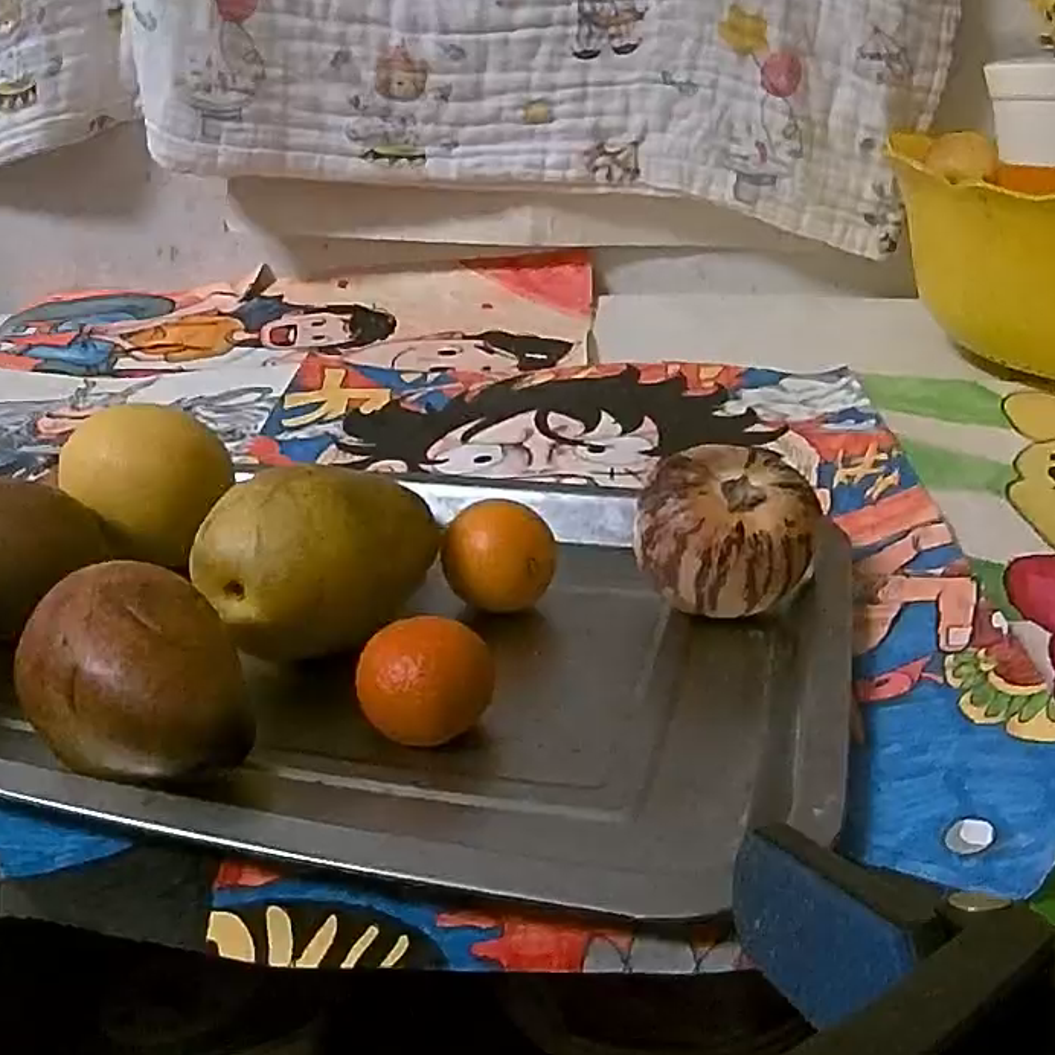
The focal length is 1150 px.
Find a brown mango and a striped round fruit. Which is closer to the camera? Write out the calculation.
Brown mango: pixel (133, 673), depth ≈ 24.8 cm
Striped round fruit: pixel (727, 528), depth ≈ 29.5 cm
Compare the depths: 24.8 < 29.5
Closer to the camera: brown mango
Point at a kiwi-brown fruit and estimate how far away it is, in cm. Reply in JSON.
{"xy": [3, 555], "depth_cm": 32.8}
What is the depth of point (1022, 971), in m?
0.070
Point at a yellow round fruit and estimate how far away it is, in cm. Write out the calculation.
Position in the image: (144, 482)
Edge pixels: (109, 534), (179, 409)
Size in pixels = √((179 - 109)² + (534 - 409)²) = 143 px
Actual size ≈ 4.8 cm
Distance from the camera = focal length × actual size / size in pixels = 1150 × 4.8 / 143 = 38.6 cm
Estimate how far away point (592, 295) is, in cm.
64.6
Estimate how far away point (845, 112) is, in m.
0.552
